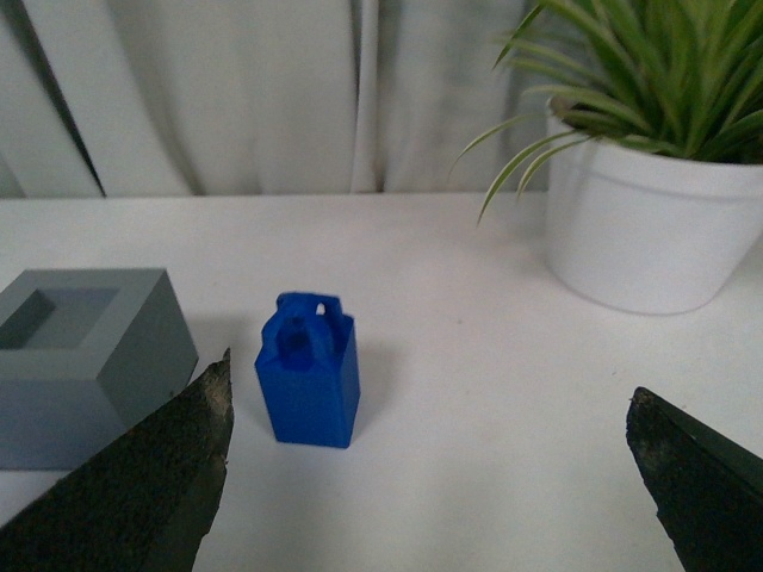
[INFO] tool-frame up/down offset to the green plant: 3 cm up
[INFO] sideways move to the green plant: 18 cm right
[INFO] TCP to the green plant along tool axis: 26 cm
